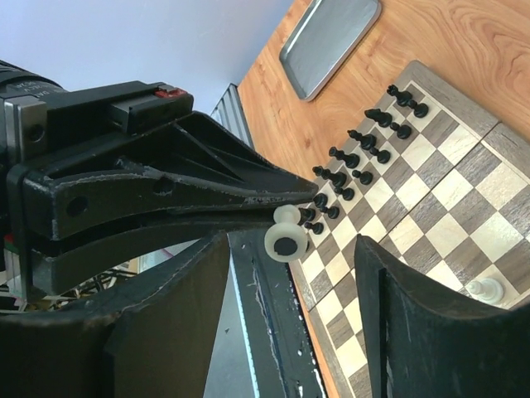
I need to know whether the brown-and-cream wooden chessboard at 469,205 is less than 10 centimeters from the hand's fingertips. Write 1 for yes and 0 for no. 0
